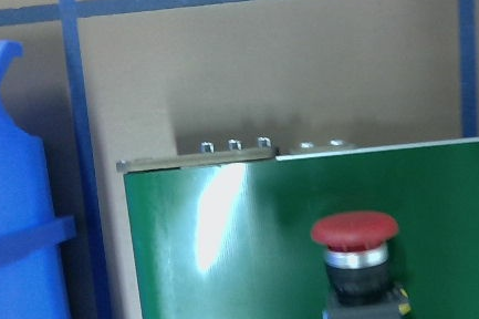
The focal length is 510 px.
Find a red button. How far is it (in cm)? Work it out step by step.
Position in the image: (347, 230)
Endpoints: (311, 234), (397, 228)
Size in pixels = √((397 − 311)² + (234 − 228)²) = 86 px
Real size ≈ 4.2 cm
Depth = focal length × real size ÷ size in pixels = 510 × 4.2 ÷ 86 = 24.9 cm
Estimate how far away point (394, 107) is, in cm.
31.3
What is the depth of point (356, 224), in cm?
24.6
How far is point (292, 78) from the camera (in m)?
0.315
